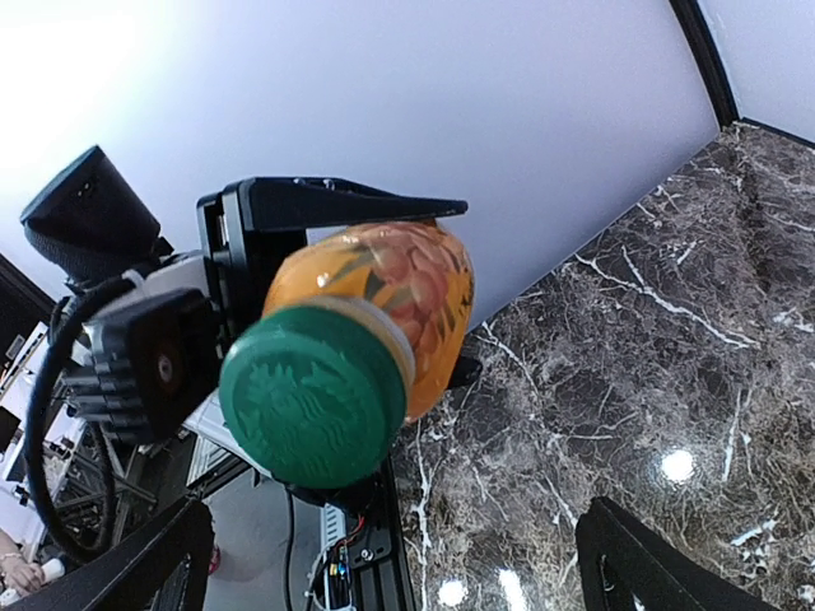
<question>Jaw opening for the dark green cap? Round it.</question>
<answer>4 centimetres</answer>
<question>How far from the camera would you say the bottle at (349,355) is?
1: 8 centimetres
2: 17 centimetres
3: 2 centimetres
4: 4 centimetres</question>
<answer>1</answer>
<question>Checking: how far is the dark green cap from my camera right now?
1: 8 centimetres
2: 15 centimetres
3: 27 centimetres</question>
<answer>1</answer>
